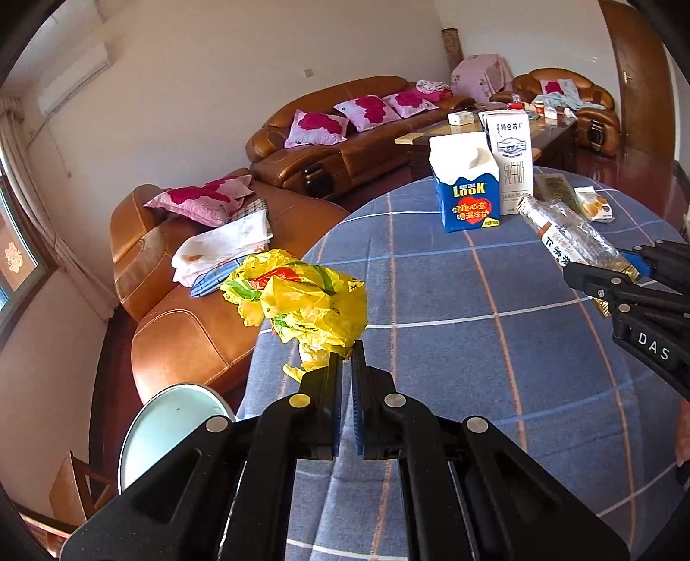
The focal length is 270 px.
i need the depth for the blue checked tablecloth located at (474, 345)
(Unit: mm) Just the number. 191
Tell me by how much the spot at pixel (427, 384) is farther from the camera than the spot at pixel (532, 423). (Unit: mm) Just the number. 52
Which object, the pale round bin located at (172, 427) or the spot at pixel (265, 152), has more distance to the camera? spot at pixel (265, 152)
does the spot at pixel (440, 323) sit closer to the lens than the spot at pixel (413, 78) does
(Y/N) Y
